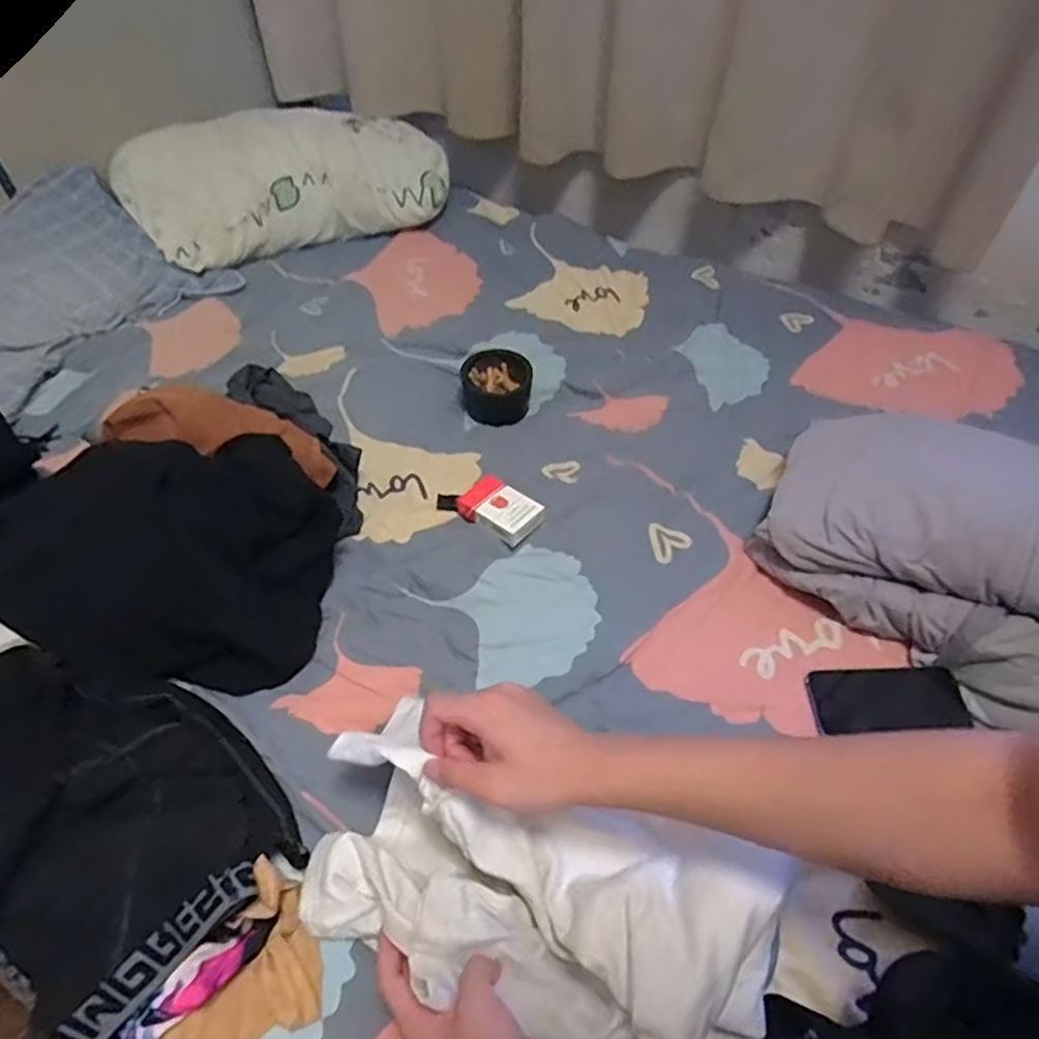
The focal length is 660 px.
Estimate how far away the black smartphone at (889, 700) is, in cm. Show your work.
Edge pixels: (810, 702), (960, 694)
True size across the line of sight ≈ 15.0 cm
Apparent size = √((960 - 810)² + (702 - 694)²) = 150 px
Distance = focal length · true size / apparent size = 660 · 15.0 / 150 = 66.0 cm
